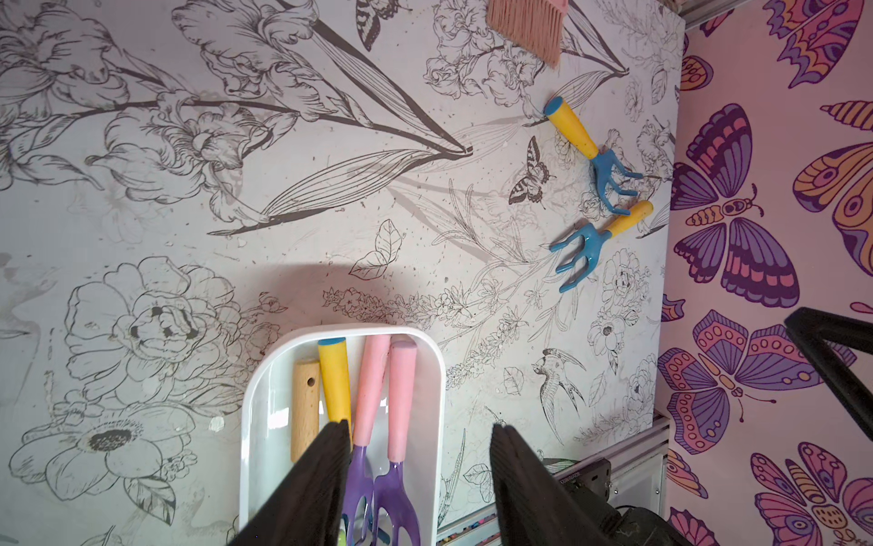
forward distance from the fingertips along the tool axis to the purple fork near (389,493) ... 0.109 m
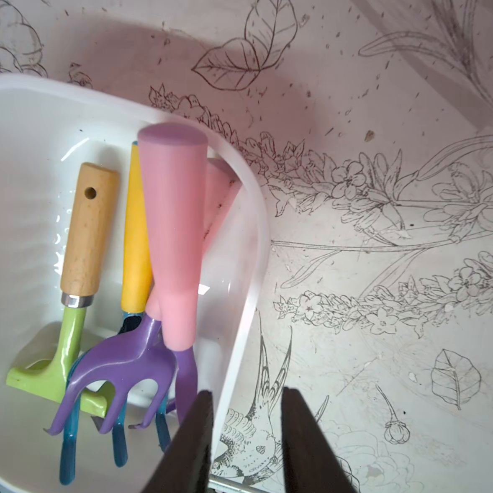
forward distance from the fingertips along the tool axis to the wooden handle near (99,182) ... 0.108 m
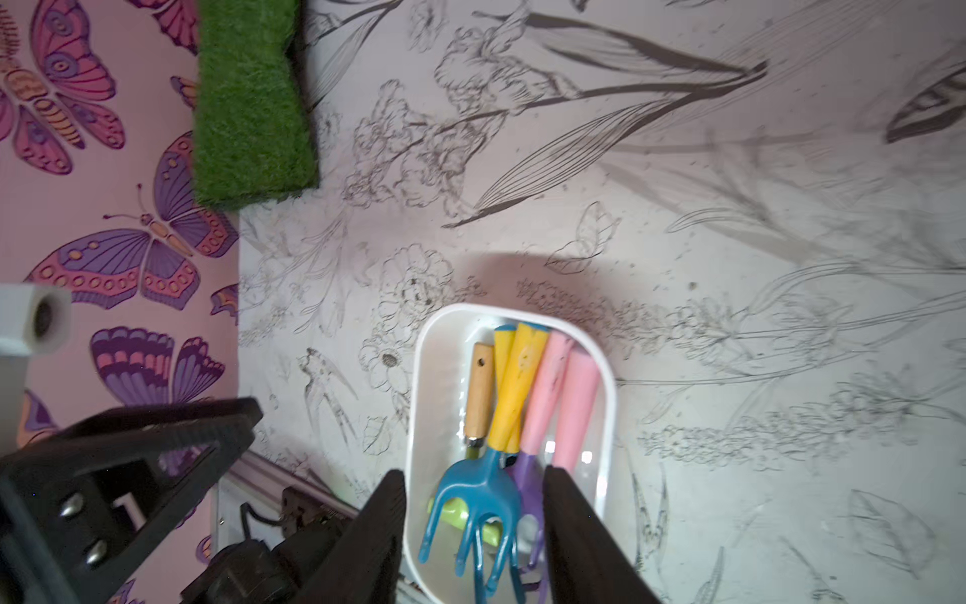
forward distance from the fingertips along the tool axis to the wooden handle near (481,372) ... 0.187 m
